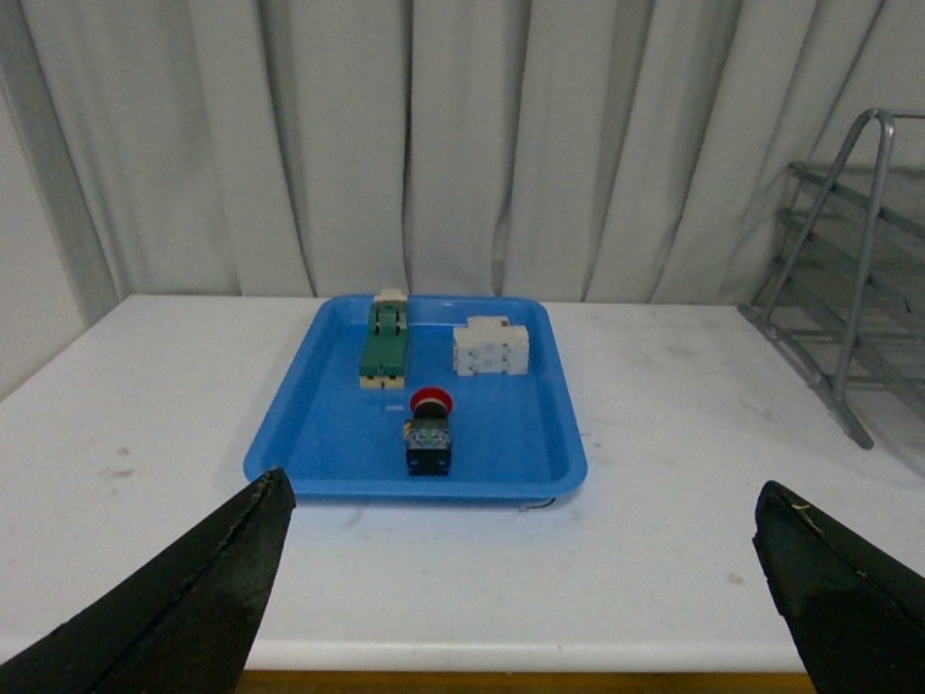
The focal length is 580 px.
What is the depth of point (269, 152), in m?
0.638
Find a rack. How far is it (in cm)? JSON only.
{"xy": [865, 266], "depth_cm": 50.6}
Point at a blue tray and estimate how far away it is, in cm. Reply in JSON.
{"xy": [328, 430], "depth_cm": 51.9}
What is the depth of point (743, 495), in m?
0.462
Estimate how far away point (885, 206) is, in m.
0.558
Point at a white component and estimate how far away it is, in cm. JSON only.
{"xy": [493, 346], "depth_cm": 58.3}
